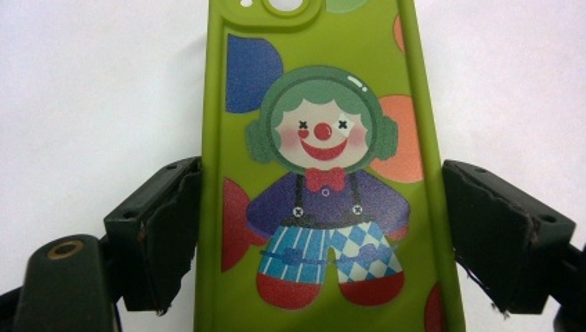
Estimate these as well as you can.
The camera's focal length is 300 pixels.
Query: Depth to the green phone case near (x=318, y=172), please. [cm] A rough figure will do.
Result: 9 cm
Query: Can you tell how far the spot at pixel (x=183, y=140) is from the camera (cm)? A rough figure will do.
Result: 15 cm
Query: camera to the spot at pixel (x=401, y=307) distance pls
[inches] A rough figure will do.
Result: 3 in
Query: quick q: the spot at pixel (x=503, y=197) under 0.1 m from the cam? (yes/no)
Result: yes
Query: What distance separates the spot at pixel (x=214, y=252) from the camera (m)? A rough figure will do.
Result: 0.08 m
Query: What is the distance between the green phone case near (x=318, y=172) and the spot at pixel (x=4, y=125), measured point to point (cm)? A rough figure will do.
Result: 17 cm
